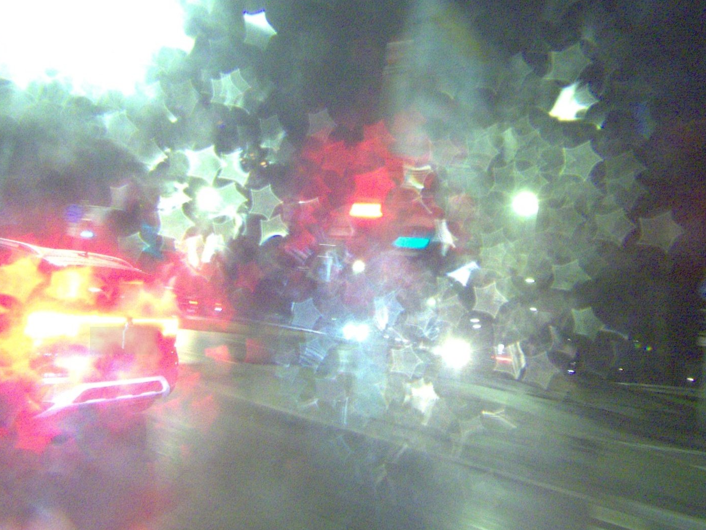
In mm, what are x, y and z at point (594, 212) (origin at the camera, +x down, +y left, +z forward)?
(-2794, -13364, 28522)

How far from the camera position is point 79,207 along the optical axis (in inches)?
619

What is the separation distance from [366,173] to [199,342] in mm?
3429

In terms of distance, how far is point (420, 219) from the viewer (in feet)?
24.8

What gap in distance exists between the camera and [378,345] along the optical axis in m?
6.73

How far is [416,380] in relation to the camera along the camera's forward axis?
12.6m

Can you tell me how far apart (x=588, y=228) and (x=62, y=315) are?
2723 centimetres

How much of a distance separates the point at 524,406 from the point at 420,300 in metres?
5.14

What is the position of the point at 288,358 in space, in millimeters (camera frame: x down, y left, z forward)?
(2357, 1691, 12937)

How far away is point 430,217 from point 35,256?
5.46 metres

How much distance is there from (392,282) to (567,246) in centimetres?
2921

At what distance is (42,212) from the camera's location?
15.1 meters

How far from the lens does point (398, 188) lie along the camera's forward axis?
22.7ft

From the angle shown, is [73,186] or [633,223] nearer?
[73,186]

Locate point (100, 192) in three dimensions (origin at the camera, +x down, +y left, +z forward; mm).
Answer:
(-2259, 8249, 15965)

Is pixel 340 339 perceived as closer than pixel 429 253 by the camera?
No

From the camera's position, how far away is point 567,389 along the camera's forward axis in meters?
18.6

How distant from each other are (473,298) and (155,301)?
4.91 meters

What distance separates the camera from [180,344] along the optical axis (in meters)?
4.45

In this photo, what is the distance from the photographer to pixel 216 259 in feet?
243

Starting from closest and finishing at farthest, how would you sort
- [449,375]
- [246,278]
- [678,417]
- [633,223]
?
1. [449,375]
2. [678,417]
3. [633,223]
4. [246,278]

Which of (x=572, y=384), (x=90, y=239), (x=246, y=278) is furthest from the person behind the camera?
(x=246, y=278)
